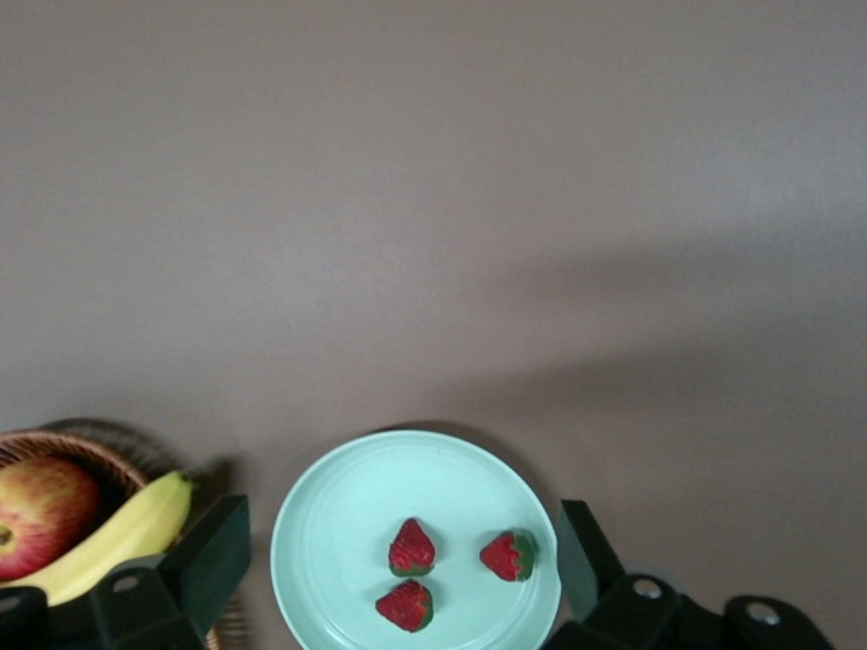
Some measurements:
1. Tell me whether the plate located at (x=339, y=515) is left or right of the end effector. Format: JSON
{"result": "left"}
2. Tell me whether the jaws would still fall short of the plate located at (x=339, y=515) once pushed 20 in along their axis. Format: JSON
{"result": false}
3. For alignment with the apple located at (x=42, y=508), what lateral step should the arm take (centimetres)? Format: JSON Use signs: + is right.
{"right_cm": -23.6}
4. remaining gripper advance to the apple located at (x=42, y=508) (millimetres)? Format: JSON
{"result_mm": 155}
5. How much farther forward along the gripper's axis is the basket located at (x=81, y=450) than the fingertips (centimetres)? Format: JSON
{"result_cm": 19.2}
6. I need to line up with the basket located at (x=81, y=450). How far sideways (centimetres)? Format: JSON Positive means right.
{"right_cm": -23.5}
